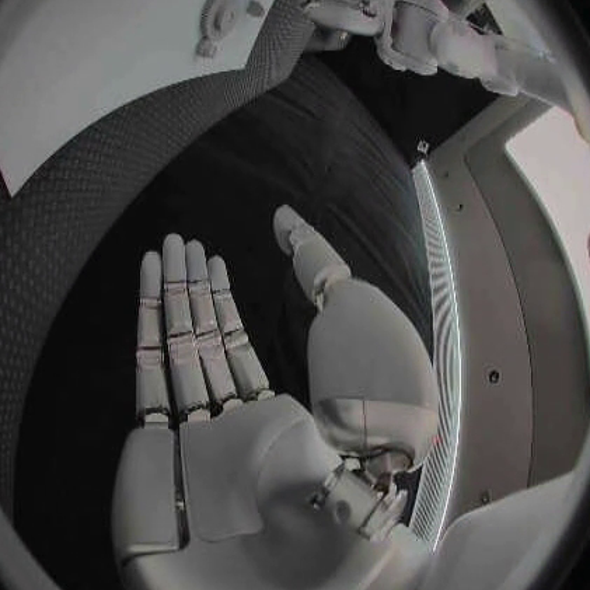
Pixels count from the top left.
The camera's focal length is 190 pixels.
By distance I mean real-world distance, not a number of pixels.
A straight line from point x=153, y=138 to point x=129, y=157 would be 1.7 inches long.
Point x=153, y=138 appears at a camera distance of 6.7 inches.
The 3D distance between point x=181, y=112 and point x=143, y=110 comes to 3.3 inches.
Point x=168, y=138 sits 8.0 inches from the camera.
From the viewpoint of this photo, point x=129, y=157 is 5.8 inches away.
